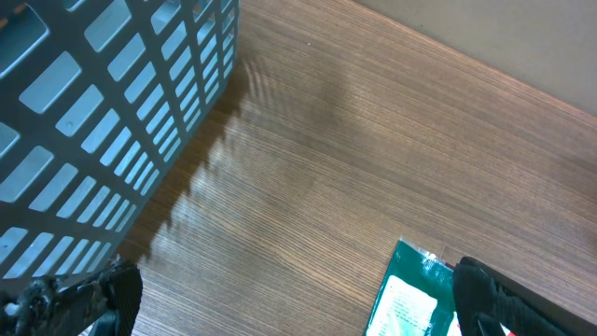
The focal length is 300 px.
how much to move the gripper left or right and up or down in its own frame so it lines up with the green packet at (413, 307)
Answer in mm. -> Shift 115 millimetres right and 185 millimetres down.
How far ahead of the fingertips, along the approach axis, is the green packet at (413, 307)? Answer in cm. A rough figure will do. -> I'd say 14 centimetres.
